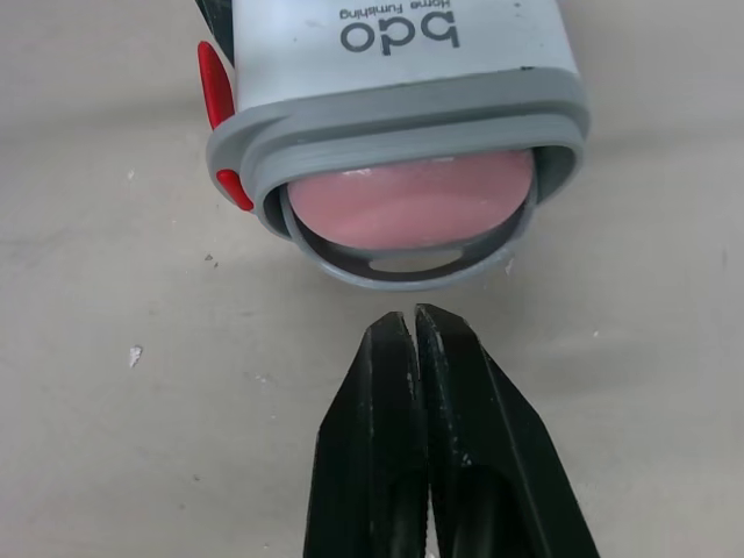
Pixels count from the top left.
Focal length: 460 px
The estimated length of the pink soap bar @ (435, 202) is 4.6 centimetres.
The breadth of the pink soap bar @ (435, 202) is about 1.6 centimetres.
